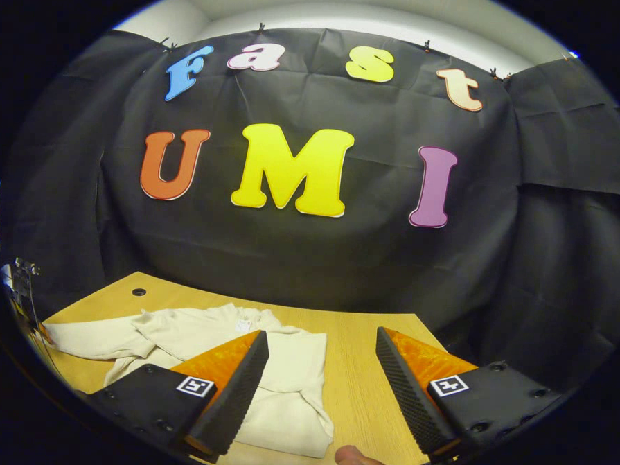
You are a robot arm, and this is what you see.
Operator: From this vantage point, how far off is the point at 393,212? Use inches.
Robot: That's 25.4 in.
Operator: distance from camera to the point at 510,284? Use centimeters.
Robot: Looks like 54.8 cm.
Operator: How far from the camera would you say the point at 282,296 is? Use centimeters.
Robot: It's 72.5 cm away.
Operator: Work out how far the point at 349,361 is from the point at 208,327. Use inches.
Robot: 14.4 in
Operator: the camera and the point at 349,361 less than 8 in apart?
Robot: No
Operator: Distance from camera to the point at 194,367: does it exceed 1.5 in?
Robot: Yes
